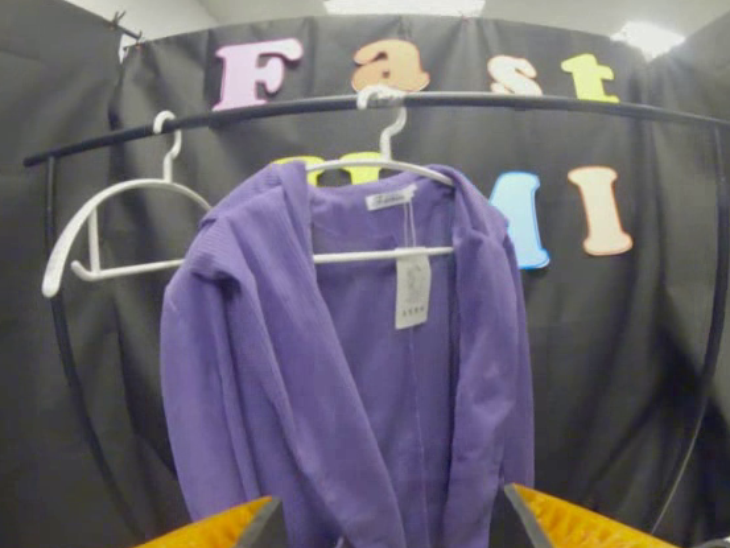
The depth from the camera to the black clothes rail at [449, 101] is 40.2 centimetres.
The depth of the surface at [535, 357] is 111.0 centimetres.
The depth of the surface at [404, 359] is 45.9 centimetres.
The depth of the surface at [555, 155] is 116.2 centimetres.
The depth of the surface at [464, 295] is 46.4 centimetres.
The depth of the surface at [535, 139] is 116.9 centimetres.
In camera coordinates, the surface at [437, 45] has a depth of 121.4 centimetres.
